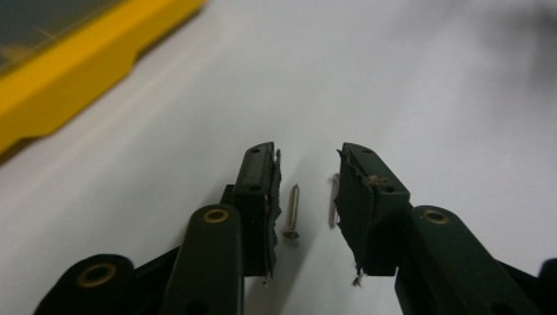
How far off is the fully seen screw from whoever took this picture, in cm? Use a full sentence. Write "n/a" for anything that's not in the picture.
Seen from the camera, the fully seen screw lies at a depth of 12.6cm.

